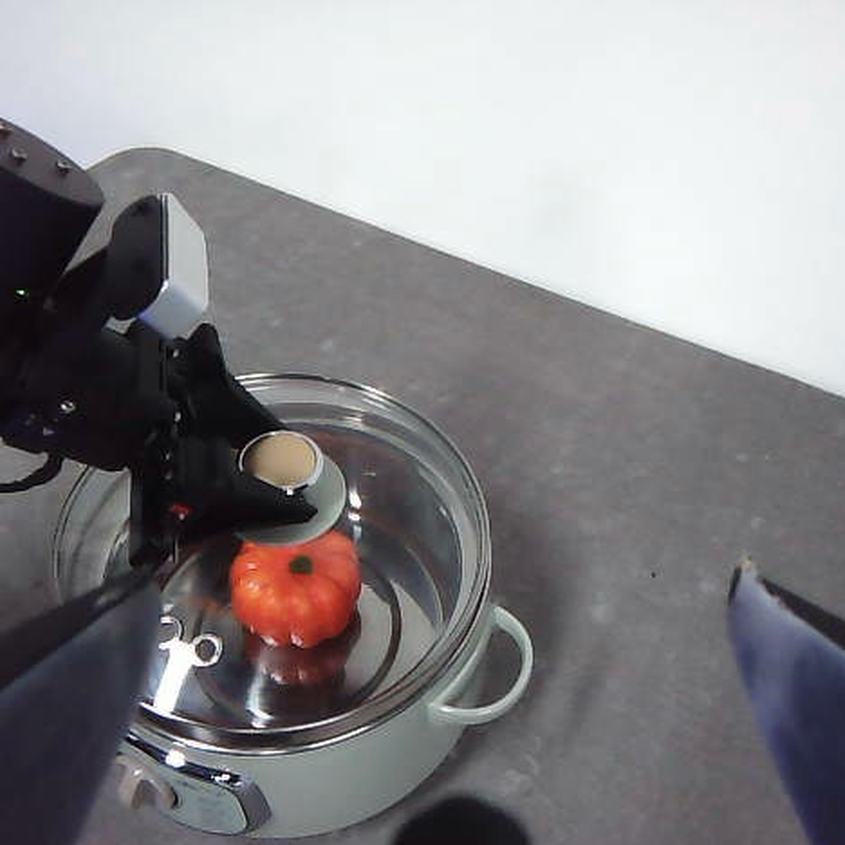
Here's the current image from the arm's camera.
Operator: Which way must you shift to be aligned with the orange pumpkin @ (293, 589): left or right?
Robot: Left
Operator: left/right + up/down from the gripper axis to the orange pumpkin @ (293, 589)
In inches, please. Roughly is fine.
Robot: Left 4 in, down 7 in
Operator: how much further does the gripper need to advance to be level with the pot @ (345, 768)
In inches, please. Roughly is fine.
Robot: ~8 in
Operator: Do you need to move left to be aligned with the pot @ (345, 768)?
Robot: Yes
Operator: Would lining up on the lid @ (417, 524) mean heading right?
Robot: No
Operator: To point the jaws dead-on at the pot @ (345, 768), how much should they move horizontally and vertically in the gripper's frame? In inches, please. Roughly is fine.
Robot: Left 2 in, down 9 in
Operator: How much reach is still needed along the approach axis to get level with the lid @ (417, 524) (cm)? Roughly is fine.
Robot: ~37 cm
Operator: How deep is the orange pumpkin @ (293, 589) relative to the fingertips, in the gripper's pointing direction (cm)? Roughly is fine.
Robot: ~30 cm
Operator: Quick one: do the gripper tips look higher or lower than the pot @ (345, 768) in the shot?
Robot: Higher
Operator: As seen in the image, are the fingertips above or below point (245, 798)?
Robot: Above
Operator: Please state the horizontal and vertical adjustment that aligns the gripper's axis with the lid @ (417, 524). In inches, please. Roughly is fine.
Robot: Left 1 in, down 7 in
